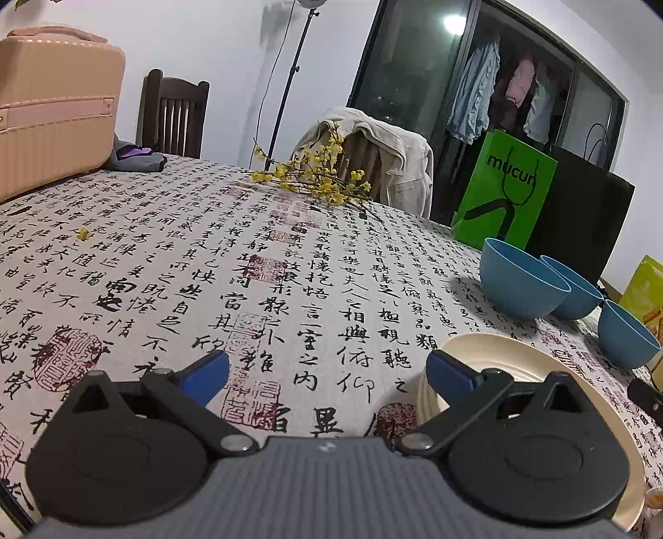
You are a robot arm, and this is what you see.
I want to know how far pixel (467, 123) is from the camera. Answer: roughly 227 centimetres
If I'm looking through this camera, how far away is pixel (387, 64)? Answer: roughly 173 centimetres
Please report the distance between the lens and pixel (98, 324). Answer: roughly 17 centimetres
